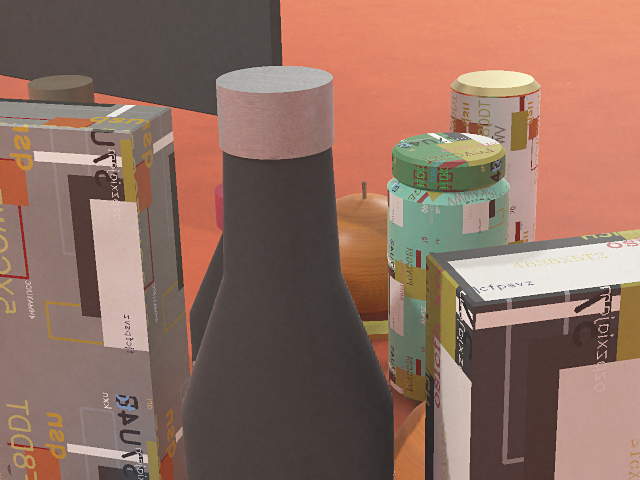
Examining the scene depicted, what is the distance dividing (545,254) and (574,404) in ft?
0.135

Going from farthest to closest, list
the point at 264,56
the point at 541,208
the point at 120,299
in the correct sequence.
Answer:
the point at 541,208
the point at 264,56
the point at 120,299

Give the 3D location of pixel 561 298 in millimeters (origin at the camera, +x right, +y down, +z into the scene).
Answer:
(61, 15, 306)

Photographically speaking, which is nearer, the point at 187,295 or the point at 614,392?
the point at 614,392

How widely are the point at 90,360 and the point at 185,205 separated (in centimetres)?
41.6

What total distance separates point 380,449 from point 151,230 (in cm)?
20.5

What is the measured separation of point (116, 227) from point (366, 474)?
0.206 meters

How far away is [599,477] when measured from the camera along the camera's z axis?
0.328m

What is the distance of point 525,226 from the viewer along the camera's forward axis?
2.403 feet

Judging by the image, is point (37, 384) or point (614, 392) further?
point (37, 384)

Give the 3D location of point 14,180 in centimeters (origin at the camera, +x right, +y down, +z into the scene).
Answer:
(-12.7, -2.5, 50.4)

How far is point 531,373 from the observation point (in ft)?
1.020

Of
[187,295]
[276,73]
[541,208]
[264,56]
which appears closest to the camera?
[276,73]

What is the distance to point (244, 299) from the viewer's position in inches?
12.53

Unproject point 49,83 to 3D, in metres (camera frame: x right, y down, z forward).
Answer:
(-0.125, -0.073, 0.564)

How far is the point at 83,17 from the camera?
2.186ft

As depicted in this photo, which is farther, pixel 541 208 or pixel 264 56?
pixel 541 208

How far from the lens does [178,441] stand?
55.3cm

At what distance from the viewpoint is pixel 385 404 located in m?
0.334

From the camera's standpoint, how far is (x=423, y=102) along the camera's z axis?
3.971 ft

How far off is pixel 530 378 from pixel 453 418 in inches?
1.02

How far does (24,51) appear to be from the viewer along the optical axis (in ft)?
2.319
